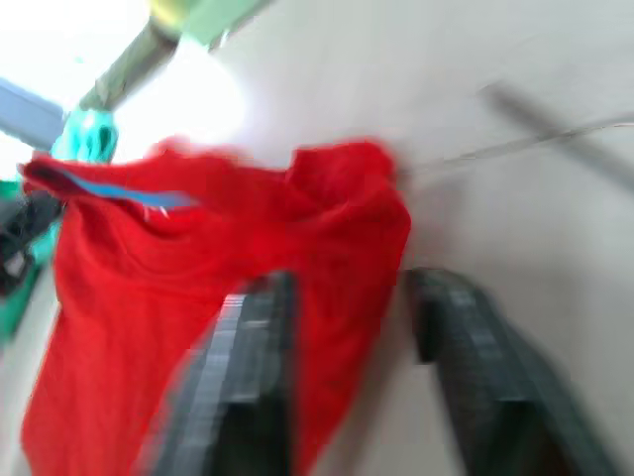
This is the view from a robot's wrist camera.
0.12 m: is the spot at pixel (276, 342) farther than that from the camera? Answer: Nope
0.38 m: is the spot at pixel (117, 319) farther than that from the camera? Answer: Nope
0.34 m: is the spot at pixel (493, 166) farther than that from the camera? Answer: Nope
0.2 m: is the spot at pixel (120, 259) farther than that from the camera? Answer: Yep
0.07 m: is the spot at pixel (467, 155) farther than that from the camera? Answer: Yep
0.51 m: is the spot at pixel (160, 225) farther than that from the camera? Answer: Nope
